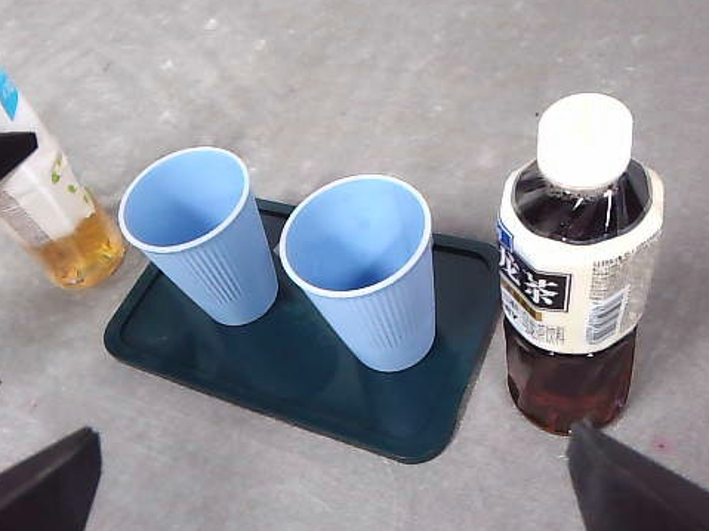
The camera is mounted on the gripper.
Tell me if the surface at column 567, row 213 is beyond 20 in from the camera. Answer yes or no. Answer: no
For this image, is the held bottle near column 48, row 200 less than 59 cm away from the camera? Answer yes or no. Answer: yes
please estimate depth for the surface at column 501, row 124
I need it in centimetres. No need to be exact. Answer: approximately 53 cm
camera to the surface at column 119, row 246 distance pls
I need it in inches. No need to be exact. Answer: approximately 21 in
